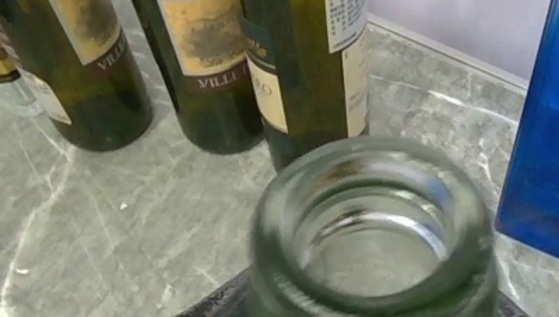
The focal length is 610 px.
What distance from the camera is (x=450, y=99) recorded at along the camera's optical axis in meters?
0.490

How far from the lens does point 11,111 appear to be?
0.538 meters

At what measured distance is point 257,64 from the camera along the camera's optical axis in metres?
0.364

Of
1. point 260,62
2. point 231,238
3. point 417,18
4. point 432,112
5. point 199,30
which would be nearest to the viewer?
point 260,62

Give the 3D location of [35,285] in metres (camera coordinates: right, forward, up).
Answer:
(-0.159, 0.429, -0.086)

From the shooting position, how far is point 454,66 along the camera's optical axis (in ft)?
1.692

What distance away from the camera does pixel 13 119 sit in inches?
21.17

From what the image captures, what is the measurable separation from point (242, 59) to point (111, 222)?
5.99 inches

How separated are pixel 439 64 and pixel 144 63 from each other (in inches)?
10.10

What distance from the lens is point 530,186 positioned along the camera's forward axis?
13.72 inches

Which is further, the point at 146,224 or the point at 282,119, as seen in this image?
the point at 146,224

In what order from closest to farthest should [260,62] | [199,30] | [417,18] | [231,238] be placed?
[260,62] → [199,30] → [231,238] → [417,18]

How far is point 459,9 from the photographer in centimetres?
54.5

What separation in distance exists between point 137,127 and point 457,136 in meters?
0.250

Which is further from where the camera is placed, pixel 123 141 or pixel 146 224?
pixel 123 141

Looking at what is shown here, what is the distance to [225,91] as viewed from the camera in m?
0.427

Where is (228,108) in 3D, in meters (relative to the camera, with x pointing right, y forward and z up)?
(-0.033, 0.439, 0.034)

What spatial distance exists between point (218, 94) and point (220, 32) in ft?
0.166

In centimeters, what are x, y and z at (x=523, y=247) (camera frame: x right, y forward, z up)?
(16.7, 39.0, -6.1)

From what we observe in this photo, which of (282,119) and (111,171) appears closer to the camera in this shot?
(282,119)

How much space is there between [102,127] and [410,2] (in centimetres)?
30.3

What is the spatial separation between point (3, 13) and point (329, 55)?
0.663 feet

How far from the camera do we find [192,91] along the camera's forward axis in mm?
427
